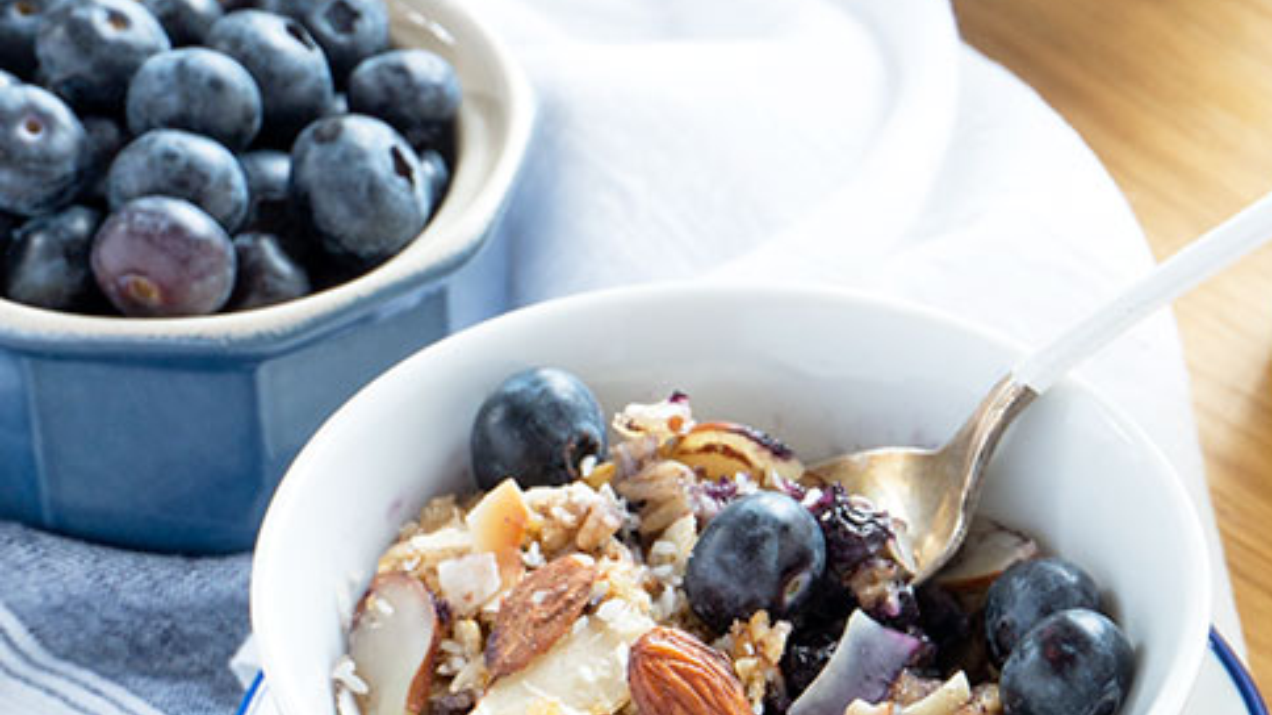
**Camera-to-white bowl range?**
0.581 meters.

